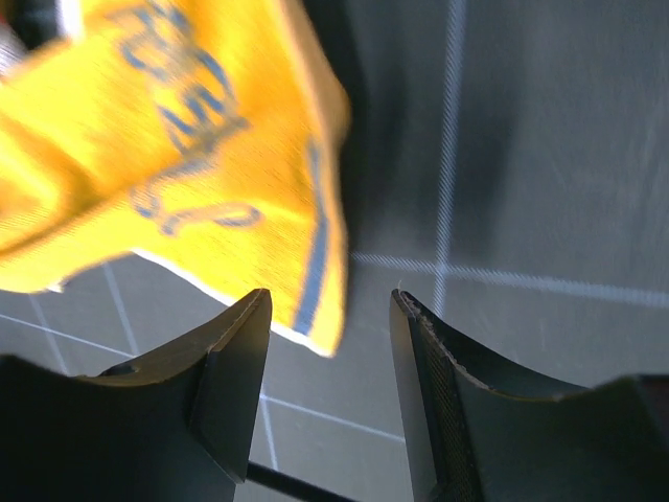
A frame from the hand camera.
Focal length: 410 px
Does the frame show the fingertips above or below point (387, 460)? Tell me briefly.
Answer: The fingertips appear above point (387, 460) in the frame.
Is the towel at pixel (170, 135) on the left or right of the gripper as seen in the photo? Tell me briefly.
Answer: Compared with the jaws, the towel at pixel (170, 135) is off to the left.
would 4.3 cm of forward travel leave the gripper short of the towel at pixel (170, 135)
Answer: yep
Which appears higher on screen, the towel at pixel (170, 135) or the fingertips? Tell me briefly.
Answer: In the photo, the towel at pixel (170, 135) appears higher than the fingertips.
